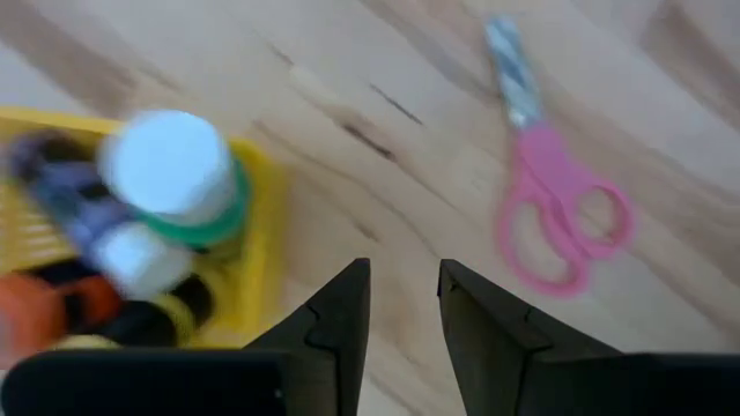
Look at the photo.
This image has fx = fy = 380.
1. To centre the basket at (31,243) in the shot, which way should the camera pan, right or left?
left
2. To set a sponge in the opposite half of the image from the part of the basket at (31,243), should the robot put it in the left or right half?
right
